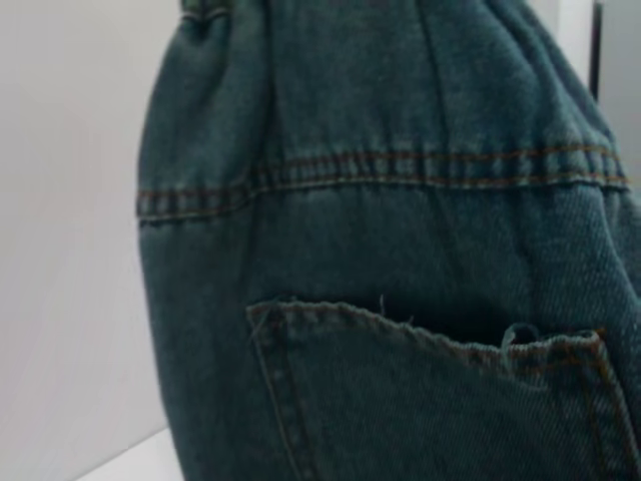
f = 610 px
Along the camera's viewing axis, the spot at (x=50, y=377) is 0.389 m out.
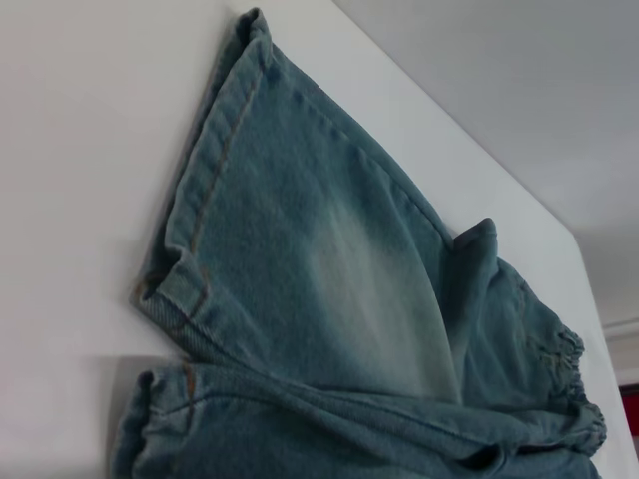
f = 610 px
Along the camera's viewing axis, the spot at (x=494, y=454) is 0.307 m out.
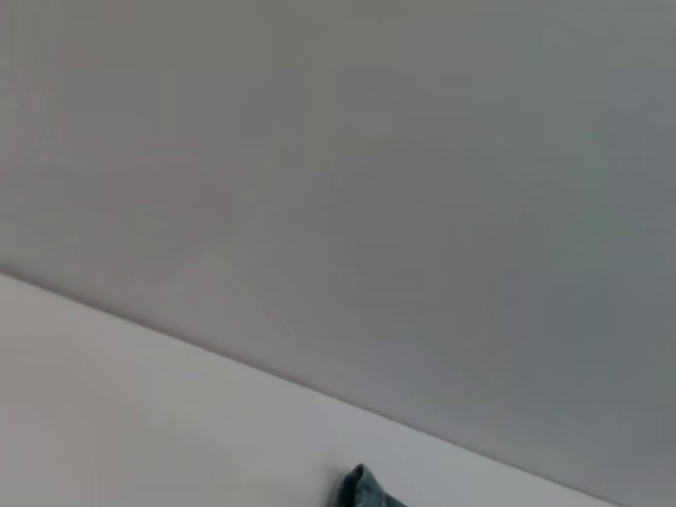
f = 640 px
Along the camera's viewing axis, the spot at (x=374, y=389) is 0.341 m out.
